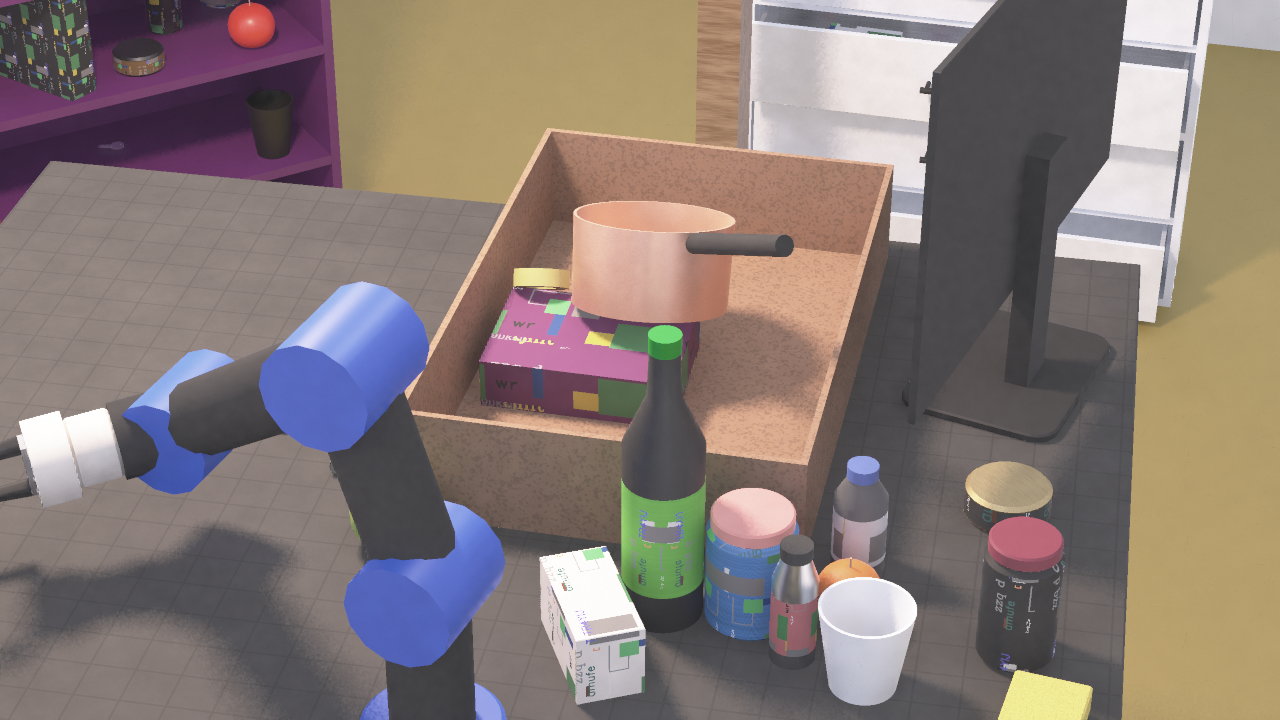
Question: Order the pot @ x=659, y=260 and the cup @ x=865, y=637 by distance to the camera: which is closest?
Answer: the cup

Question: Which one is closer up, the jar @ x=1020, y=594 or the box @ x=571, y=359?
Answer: the jar

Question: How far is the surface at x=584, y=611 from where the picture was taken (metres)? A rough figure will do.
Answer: approx. 2.3 metres

